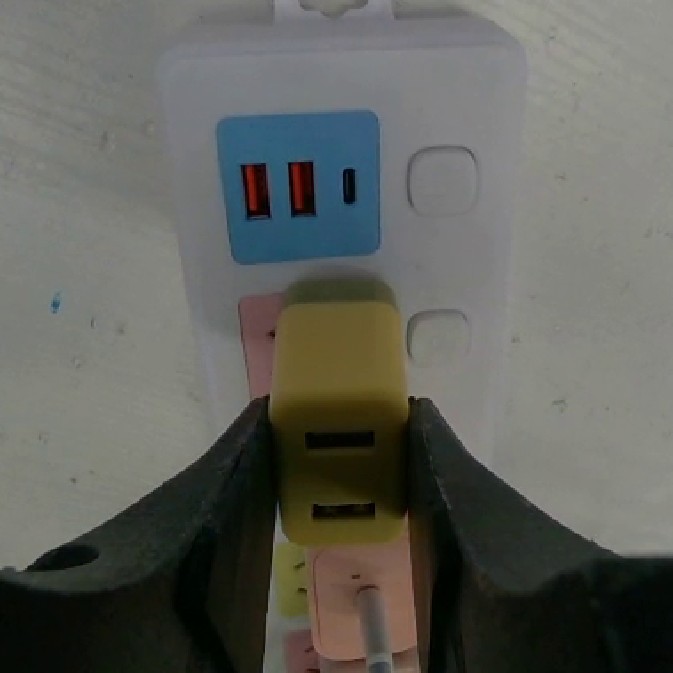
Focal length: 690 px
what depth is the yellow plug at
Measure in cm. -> It's roughly 13 cm from the lens.
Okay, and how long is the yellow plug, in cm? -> Approximately 6 cm.
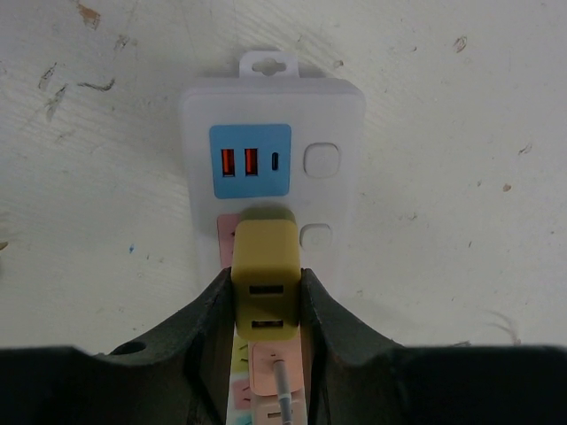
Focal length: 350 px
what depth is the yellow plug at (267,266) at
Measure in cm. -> It's roughly 13 cm from the lens.
